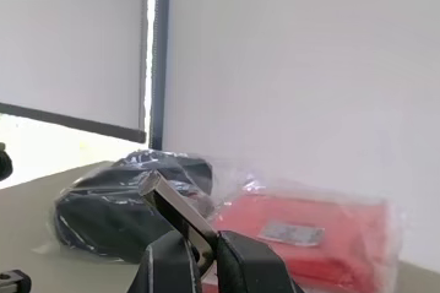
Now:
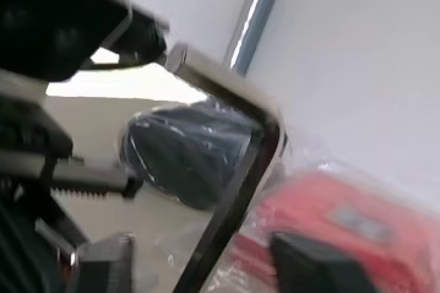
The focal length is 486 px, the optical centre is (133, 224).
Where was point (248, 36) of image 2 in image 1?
[155, 82]
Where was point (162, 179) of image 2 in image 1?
[101, 246]
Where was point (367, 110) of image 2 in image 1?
[276, 120]
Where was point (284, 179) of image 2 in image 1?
[216, 209]
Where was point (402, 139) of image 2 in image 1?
[316, 136]
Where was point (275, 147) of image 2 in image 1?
moved
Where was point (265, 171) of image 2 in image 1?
moved
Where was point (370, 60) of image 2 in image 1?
[263, 75]
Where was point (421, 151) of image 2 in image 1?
[335, 142]
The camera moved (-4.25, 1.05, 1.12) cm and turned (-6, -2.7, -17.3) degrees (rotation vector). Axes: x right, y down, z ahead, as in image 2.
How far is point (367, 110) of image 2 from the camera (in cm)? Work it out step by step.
Match in image 1: (276, 120)
Lens distortion: small
With the camera's turn undone = (276, 120) rotated by (6, 2.7, 17.3) degrees = (338, 117)
Shift in x = 338 - 367 = -29 px
Pixels from centre = 338 - 133 = 205 px
Depth = (focal length · move right - pixels from centre · move ahead) / shift = (486 · (-4.25) - 205 · 1.12) / (-29) = (-2065.5 - 229.6) / (-29) = -2295.1 / (-29) = 79.1 cm
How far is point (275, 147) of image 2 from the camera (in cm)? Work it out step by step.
Match in image 1: it moved, so can't triangulate
Depth ≈ 11.2 cm
